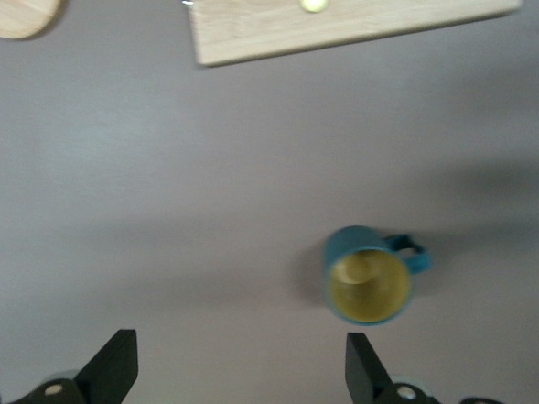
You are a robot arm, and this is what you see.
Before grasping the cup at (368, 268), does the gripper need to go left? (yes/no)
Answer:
no
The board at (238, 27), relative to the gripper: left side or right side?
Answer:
left
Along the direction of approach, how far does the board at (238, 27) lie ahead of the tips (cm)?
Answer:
23.6
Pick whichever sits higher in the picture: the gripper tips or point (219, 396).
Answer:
the gripper tips
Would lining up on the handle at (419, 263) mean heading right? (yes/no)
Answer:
yes
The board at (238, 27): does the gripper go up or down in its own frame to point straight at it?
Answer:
up
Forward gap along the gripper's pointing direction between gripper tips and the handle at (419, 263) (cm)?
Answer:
17.9
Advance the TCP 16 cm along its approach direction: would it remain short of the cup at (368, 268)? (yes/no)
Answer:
yes
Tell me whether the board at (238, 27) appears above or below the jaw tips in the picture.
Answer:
above
